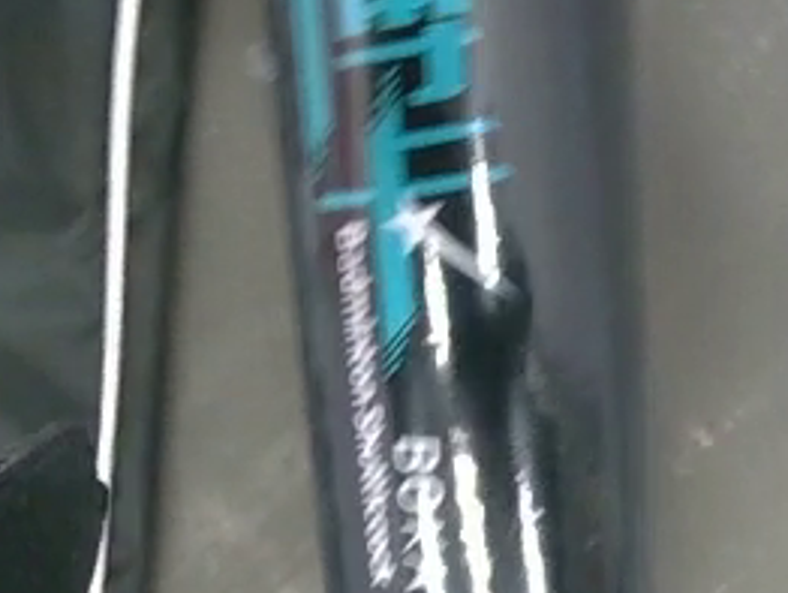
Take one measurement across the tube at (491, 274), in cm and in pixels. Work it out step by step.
Real size ≈ 5.8 cm
Edge pixels: (300, 284), (633, 267)
Apparent size = sqrt((633 - 300)^2 + (284 - 267)^2) = 333 px
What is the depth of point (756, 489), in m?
0.26
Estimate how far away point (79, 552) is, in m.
0.14
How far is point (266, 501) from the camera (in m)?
0.27
